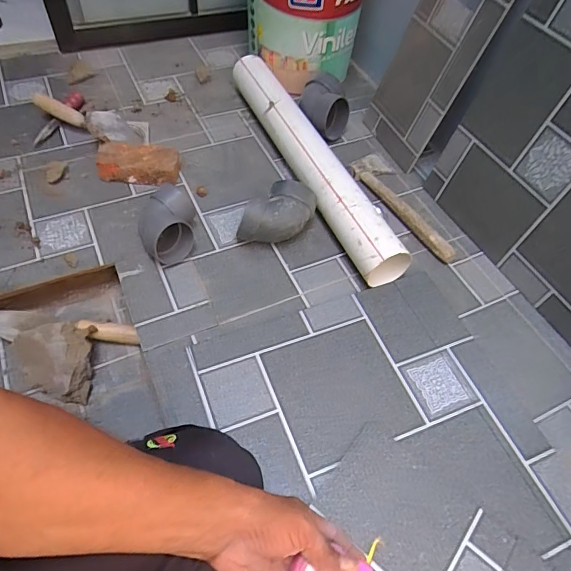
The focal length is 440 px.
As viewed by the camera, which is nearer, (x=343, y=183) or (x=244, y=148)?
(x=343, y=183)

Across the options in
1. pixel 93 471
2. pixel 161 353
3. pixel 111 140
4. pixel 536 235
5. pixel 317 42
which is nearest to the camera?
pixel 93 471

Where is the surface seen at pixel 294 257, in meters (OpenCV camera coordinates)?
(0.016, -0.052, 0.826)

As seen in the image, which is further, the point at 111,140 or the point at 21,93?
the point at 21,93

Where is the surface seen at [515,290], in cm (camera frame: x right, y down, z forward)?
(43.3, 1.0, 82.6)

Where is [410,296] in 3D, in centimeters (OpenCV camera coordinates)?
(22.5, 2.0, 79.0)

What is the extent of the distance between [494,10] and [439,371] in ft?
2.135

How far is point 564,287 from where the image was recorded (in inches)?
29.92

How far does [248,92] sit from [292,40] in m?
0.180

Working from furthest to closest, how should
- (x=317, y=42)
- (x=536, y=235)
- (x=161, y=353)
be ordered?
(x=317, y=42)
(x=536, y=235)
(x=161, y=353)

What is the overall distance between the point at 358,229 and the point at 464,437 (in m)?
0.375

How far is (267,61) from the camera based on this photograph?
3.734 ft

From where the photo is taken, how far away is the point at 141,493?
338 mm

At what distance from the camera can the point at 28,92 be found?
1.067 meters

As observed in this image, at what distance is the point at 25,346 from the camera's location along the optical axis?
0.719 metres

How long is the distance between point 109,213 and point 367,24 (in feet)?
3.094

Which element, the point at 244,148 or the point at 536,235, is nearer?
the point at 536,235

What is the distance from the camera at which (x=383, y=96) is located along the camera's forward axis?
102.8 centimetres

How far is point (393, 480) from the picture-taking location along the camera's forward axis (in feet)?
1.939

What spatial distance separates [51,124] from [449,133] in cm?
85.9

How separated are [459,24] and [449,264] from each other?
0.465 metres

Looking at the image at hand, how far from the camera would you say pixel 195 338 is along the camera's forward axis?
2.336 feet

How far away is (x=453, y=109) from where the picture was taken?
0.885 metres
